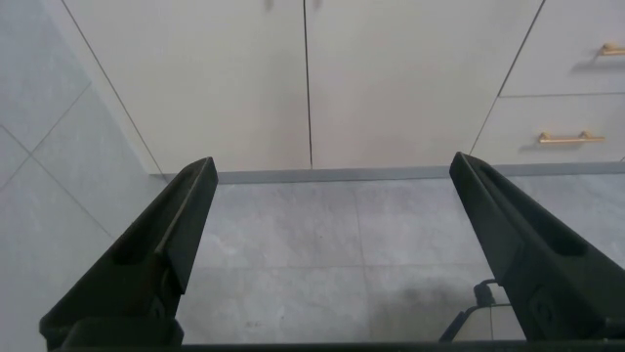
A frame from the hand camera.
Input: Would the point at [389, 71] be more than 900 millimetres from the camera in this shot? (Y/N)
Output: N
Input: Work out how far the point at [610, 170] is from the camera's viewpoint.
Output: The distance from the camera to the point at [610, 170] is 977 millimetres.
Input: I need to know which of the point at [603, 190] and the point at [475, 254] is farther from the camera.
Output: For the point at [603, 190] versus the point at [475, 254], the deeper object is the point at [603, 190].
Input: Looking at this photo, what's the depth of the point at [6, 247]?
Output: From the viewpoint of this photo, the point at [6, 247] is 460 millimetres away.
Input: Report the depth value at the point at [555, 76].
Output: The depth of the point at [555, 76] is 656 millimetres.
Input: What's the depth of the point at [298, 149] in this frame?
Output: From the viewpoint of this photo, the point at [298, 149] is 803 millimetres away.
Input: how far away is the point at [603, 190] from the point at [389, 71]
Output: The point at [389, 71] and the point at [603, 190] sit about 830 millimetres from each other.
